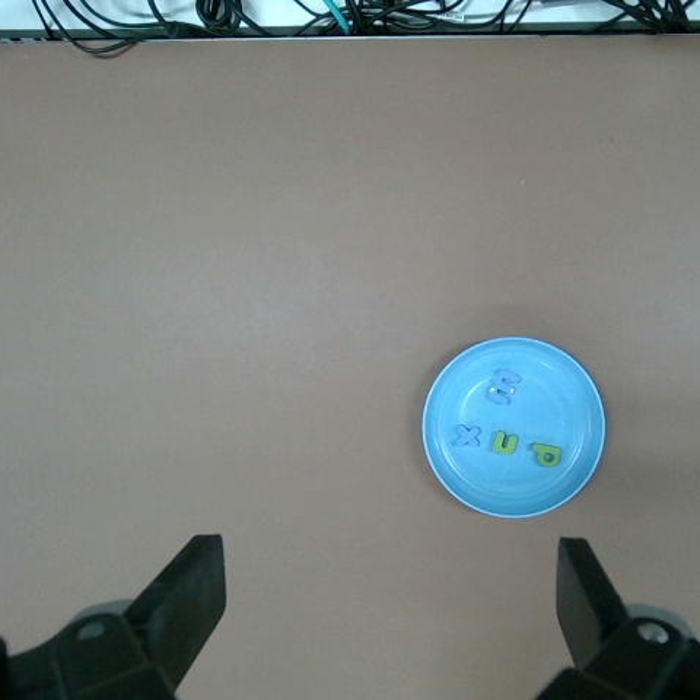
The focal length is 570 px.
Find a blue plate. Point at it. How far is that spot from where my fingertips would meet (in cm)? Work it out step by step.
Where the fingertips would meet: pixel (390, 570), depth ≈ 16.4 cm
Blue plate: pixel (514, 423), depth ≈ 64.3 cm
Forward = object depth - fingertip depth = 64.3 - 16.4 = 47.9 cm
Right of the fingertips ≈ 11.0 cm
Down from the fingertips ≈ 1.4 cm
Distance = sqrt(forward^2 + right^2 + down^2) = sqrt(47.9^2 + 11.0^2 + 1.4^2) = 49.2 cm
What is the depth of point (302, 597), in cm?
65.9
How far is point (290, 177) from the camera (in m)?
0.66
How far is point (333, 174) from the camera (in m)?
0.66
